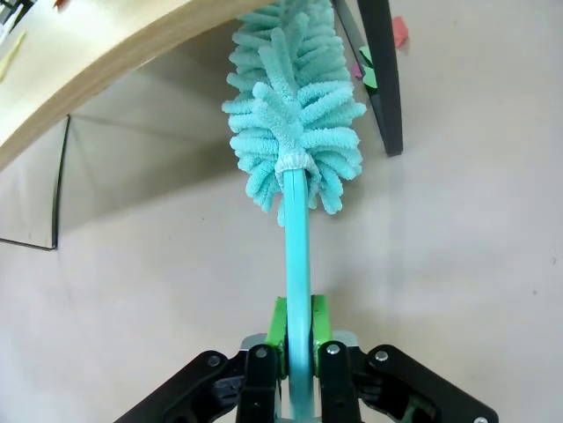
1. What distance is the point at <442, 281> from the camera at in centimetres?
The estimated depth of the point at <442, 281> from the camera is 18.6 centimetres.
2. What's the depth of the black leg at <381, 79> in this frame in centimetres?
In this image, the depth of the black leg at <381, 79> is roughly 13.6 centimetres.
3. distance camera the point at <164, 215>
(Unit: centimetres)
The point at <164, 215> sits 27.2 centimetres from the camera.
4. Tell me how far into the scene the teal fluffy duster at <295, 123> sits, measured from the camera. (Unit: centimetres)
The z-distance from the camera to the teal fluffy duster at <295, 123> is 12.9 centimetres.
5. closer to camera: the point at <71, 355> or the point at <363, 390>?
Between the point at <71, 355> and the point at <363, 390>, the lens is nearest to the point at <363, 390>.
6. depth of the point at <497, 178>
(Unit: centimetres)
Measured from the camera, the point at <497, 178> is 18.3 centimetres away.
